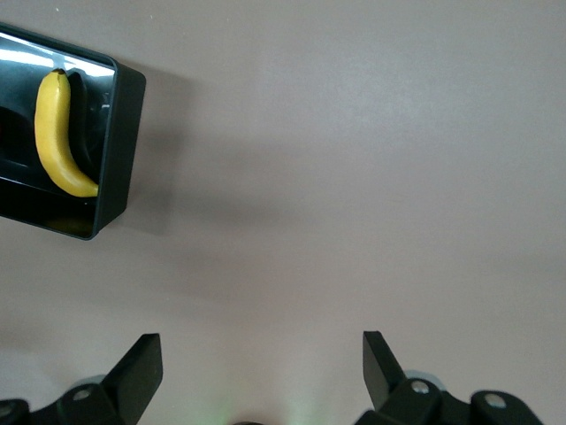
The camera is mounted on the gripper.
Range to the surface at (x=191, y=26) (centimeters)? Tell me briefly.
In camera coordinates, the surface at (x=191, y=26) has a depth of 47.6 cm.
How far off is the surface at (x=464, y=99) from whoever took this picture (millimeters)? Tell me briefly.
The range from the camera to the surface at (x=464, y=99) is 482 mm.
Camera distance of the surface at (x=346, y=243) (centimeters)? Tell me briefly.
The distance between the lens and the surface at (x=346, y=243) is 55.1 cm.
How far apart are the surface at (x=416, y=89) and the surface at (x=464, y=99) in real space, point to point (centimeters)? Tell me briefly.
The 3D distance between the surface at (x=416, y=89) and the surface at (x=464, y=99) comes to 7.1 cm.
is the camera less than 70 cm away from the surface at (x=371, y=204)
Yep
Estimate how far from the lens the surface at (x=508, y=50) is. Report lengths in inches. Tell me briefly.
The surface at (x=508, y=50) lies at roughly 18.1 in from the camera.
